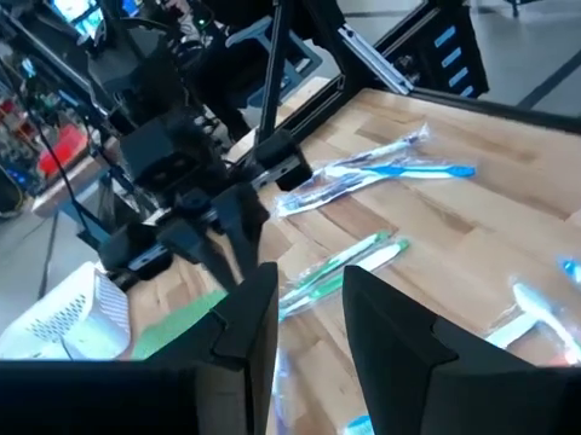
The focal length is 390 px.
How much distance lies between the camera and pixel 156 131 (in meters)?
0.28

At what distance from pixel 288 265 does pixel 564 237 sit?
0.934 ft

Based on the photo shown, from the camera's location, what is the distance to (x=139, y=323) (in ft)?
1.89

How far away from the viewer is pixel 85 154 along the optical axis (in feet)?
5.14

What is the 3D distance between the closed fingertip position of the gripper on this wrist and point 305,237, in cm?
40.2

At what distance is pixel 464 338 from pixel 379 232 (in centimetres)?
38.7

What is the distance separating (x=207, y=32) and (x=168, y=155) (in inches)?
62.98

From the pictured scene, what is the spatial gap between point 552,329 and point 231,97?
1870mm

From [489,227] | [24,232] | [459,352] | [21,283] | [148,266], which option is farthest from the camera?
[24,232]

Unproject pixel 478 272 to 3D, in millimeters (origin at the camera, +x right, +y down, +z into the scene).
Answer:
(167, 49, 352)

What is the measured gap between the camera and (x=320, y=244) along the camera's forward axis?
0.49 m

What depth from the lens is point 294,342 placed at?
0.41 metres

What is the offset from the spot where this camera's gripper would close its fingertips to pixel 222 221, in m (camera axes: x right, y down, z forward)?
(-0.059, -0.017, 0.190)

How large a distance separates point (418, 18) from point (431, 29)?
3.7cm

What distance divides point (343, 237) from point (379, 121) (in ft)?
0.73

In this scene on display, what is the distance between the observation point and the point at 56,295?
59.9 cm

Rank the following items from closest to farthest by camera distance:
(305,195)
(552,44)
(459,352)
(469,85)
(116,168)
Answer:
1. (459,352)
2. (305,195)
3. (469,85)
4. (116,168)
5. (552,44)

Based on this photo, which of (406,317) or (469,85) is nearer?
(406,317)

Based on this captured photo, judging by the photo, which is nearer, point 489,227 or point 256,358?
point 256,358

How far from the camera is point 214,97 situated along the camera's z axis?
1.94 m

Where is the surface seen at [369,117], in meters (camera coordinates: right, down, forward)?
(0.124, -0.157, 0.621)

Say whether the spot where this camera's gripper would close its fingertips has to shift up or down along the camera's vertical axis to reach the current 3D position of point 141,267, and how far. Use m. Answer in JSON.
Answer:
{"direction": "down", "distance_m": 0.024}

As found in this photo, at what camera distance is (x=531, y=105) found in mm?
1637

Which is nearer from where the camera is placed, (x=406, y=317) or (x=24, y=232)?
(x=406, y=317)

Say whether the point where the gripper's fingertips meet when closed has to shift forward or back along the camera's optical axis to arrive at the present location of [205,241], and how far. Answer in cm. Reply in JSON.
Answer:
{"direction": "forward", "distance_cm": 19.5}

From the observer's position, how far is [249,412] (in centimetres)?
6.3

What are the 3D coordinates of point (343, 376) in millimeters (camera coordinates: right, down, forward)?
(47, 144, 354)
